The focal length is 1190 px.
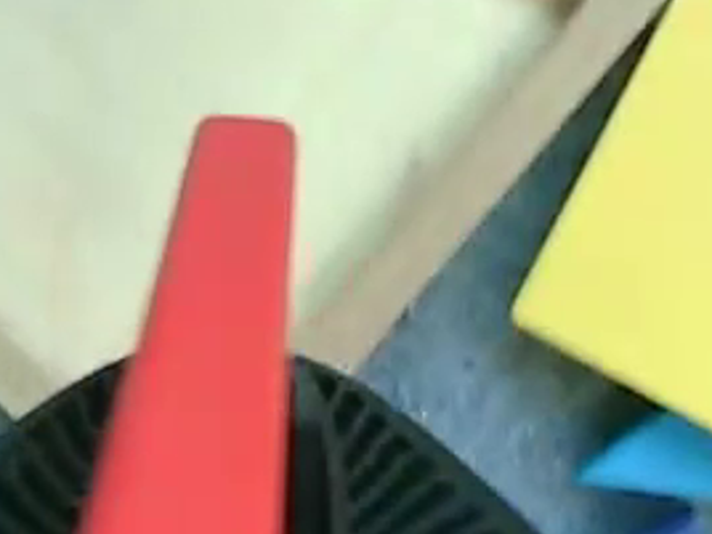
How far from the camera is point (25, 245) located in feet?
0.679

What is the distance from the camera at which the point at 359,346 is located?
200 millimetres

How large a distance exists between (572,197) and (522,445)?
1.74 inches

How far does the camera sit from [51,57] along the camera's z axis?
20.5cm

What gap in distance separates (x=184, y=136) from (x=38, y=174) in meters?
0.026

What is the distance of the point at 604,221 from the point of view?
19.8cm

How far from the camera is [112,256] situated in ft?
0.679

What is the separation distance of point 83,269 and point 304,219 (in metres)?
0.039

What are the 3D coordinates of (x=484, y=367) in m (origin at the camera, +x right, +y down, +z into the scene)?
(0.022, 0.017, 0.212)

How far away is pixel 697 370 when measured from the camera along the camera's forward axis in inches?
7.62

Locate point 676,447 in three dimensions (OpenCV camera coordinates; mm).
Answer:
(52, 29, 202)

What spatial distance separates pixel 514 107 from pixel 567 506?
0.069 m

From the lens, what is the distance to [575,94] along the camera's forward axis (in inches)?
7.92

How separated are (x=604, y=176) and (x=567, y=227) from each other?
0.010 meters

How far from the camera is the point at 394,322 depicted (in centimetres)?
21.2

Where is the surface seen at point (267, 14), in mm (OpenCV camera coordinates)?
(-15, -44, 206)

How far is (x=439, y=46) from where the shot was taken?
206 mm
